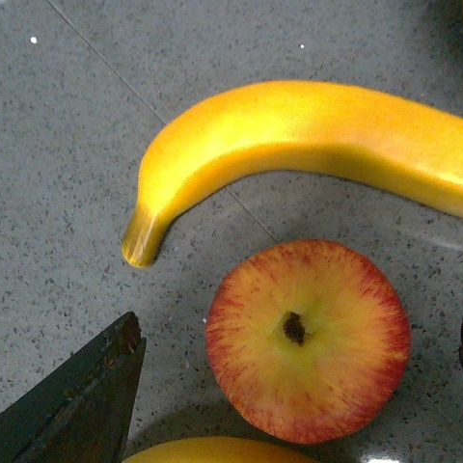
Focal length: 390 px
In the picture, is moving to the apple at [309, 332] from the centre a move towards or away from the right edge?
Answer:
towards
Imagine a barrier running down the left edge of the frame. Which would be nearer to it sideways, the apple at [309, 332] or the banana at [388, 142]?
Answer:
the apple
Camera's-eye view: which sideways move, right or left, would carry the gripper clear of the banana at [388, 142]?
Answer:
left
